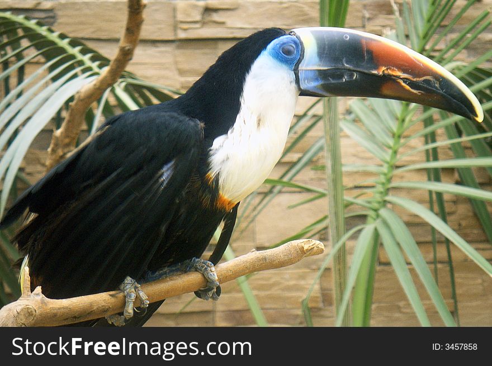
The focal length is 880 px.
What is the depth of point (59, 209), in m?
0.845
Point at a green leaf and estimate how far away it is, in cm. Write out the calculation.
Location: (416, 260)
Opposite edges: (387, 198), (453, 325)
Size in pixels = sqrt((453 - 387)^2 + (325 - 198)^2) = 143 px
Actual size: about 15.0 cm
Depth = focal length * actual size / size in pixels = 880 * 15.0 / 143 = 92.3 cm
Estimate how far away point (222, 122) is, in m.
0.834
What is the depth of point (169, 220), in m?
0.815
